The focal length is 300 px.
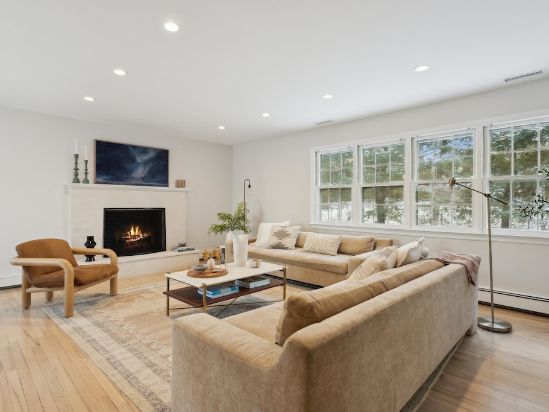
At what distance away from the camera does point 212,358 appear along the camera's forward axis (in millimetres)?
1358

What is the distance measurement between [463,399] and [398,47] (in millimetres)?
2655

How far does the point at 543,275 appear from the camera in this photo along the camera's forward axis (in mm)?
3313

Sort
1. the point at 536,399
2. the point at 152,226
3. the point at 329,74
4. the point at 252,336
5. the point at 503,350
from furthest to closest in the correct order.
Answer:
the point at 152,226 → the point at 329,74 → the point at 503,350 → the point at 536,399 → the point at 252,336

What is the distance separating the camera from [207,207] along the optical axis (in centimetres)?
651

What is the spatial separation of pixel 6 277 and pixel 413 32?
5.69 m

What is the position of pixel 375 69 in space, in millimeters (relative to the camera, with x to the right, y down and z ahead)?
(1006, -1360, 3038)

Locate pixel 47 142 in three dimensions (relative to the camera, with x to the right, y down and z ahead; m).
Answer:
(-3.41, -0.96, 4.55)

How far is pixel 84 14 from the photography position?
213 centimetres

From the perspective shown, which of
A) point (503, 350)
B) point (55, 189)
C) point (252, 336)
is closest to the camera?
point (252, 336)

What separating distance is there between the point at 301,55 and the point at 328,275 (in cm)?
266

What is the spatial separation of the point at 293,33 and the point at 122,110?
3.04 m

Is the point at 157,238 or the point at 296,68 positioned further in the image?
the point at 157,238

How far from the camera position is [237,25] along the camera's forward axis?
7.56 feet

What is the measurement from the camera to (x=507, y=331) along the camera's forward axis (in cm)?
288

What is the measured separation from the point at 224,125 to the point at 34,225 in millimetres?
3223

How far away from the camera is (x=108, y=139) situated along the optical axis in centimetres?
514

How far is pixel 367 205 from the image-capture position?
483 centimetres

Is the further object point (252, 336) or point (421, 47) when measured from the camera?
point (421, 47)

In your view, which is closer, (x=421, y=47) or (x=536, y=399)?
(x=536, y=399)

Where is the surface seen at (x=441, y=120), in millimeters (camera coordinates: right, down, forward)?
(2189, -1115, 4017)

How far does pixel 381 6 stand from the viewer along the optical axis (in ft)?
6.84

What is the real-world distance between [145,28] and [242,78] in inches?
45.4
